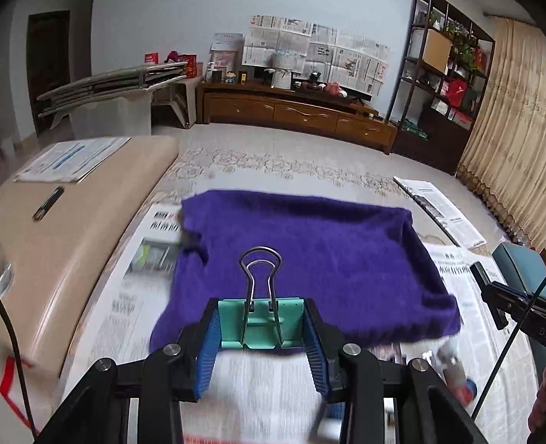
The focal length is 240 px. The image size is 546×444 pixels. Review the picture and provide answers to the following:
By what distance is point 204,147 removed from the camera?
155.7 cm

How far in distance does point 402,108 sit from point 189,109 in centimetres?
213.0

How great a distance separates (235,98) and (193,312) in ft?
6.521

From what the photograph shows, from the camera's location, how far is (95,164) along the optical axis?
342mm

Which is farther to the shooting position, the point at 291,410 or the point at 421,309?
the point at 421,309

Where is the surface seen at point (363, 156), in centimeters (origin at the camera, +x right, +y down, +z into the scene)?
(77.2, -56.6, 185.9)

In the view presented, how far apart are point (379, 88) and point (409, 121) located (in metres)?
0.562

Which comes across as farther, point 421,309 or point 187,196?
point 187,196

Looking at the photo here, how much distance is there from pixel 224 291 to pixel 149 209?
0.197m

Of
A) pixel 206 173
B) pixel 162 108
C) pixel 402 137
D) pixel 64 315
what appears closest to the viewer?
pixel 64 315

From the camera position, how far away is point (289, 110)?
187.9cm

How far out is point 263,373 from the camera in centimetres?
18.6

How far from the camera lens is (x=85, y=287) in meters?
0.202

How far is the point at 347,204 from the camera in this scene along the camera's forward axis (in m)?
0.363

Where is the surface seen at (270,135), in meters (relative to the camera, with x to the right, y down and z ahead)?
(-0.012, -0.705, 1.846)

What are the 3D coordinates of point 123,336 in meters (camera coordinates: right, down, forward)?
(-0.152, 0.113, 0.184)

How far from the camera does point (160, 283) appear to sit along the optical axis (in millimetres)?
243

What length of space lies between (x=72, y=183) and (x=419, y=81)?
8.706 ft

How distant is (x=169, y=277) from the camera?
0.252 m

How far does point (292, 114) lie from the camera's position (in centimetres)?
189.8

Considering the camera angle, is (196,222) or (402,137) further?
(402,137)

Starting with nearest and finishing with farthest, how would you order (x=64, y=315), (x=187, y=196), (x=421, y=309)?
(x=64, y=315), (x=421, y=309), (x=187, y=196)

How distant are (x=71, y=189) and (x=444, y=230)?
0.732 m
